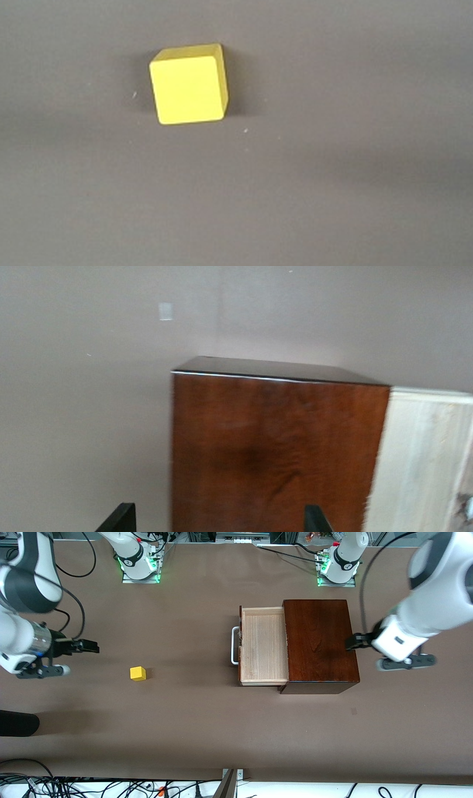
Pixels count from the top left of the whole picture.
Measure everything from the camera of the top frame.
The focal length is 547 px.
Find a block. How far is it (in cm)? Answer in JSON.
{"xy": [191, 85], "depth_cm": 40.4}
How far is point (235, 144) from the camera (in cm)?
47.0
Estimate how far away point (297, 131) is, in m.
0.462
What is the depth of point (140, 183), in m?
0.491
